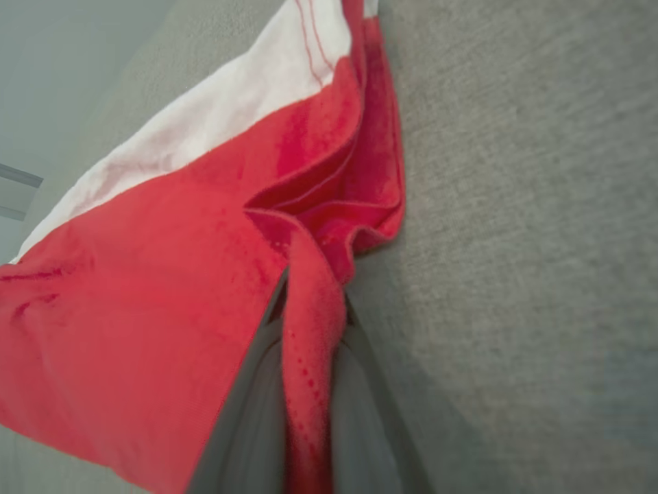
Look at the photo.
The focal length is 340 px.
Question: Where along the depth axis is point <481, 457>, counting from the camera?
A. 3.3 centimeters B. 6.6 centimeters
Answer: B. 6.6 centimeters

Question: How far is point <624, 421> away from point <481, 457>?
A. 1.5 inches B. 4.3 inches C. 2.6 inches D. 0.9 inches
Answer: D. 0.9 inches

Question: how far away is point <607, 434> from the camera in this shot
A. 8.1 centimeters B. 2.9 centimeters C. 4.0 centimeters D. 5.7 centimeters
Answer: D. 5.7 centimeters

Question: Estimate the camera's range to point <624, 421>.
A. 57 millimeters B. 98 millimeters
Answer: A. 57 millimeters

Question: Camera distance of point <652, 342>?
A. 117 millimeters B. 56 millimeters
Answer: B. 56 millimeters

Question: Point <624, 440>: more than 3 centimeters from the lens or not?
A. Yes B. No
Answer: A. Yes

